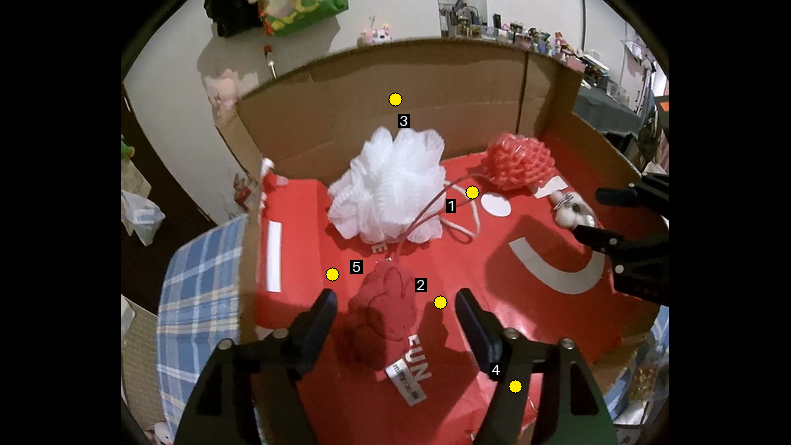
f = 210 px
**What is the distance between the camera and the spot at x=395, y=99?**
15.3 cm

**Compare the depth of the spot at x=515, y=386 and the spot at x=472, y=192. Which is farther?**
the spot at x=472, y=192

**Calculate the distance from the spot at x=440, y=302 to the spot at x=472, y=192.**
11.4 cm

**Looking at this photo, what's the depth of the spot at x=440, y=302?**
14.4 cm

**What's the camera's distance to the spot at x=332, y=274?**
15.2 cm

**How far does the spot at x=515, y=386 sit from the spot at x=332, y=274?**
13.8 cm

